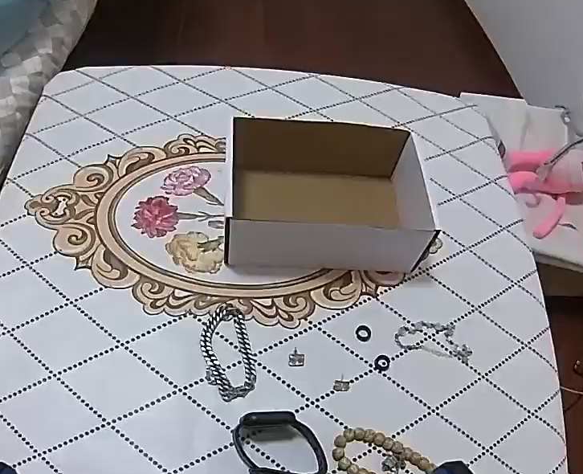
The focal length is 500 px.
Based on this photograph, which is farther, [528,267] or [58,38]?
[58,38]

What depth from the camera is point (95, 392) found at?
13.82 inches

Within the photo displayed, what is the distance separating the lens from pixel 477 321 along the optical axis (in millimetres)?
438

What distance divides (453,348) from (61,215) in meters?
0.386

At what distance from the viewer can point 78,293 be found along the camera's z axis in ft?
1.301

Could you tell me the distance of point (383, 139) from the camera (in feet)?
1.545

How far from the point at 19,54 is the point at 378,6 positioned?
1.364m

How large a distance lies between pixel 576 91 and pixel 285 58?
78.4 centimetres

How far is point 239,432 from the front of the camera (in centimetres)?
35.1

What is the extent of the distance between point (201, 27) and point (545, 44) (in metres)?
0.980

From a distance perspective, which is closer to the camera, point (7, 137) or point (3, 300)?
point (3, 300)

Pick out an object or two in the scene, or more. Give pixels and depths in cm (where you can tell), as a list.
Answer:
- silver chain bracelet [228,356]
- thin silver chain [435,338]
- desk [74,226]: 43.5 cm
- black oval wristband [280,447]: 35.1 cm
- open white cardboard box [327,246]: 41.2 cm

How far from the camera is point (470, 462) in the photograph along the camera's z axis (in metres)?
0.363

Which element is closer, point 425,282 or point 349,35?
point 425,282

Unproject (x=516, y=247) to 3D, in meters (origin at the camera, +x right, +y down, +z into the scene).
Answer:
(0.245, 0.003, 0.496)

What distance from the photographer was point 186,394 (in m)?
0.363

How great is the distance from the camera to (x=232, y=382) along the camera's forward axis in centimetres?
37.4

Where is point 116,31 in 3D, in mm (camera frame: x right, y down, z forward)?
(-501, -641, 1338)
